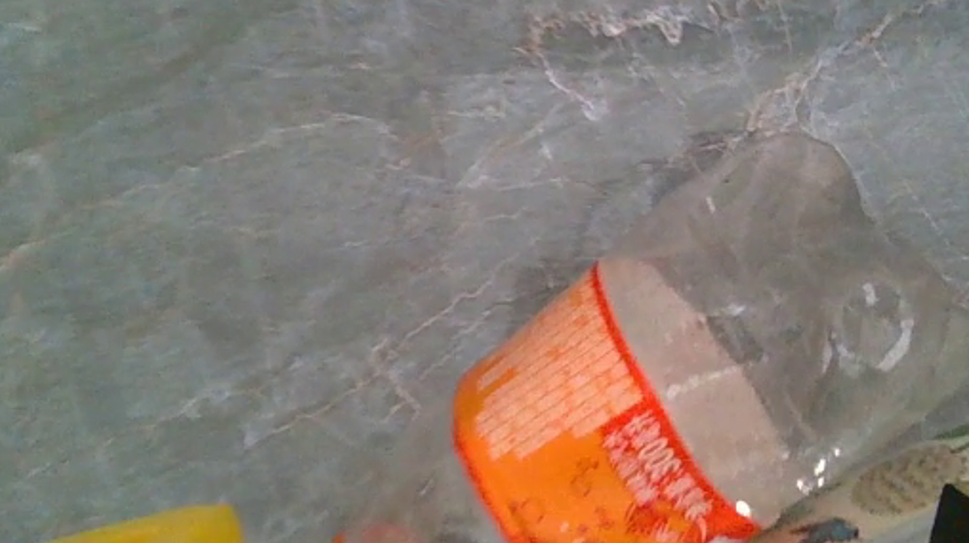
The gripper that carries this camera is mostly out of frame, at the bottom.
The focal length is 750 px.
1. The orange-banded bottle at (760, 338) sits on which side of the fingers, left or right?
Pretty sure it's right.
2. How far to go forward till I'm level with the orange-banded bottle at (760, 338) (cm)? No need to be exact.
Roughly 3 cm ahead of the tips.
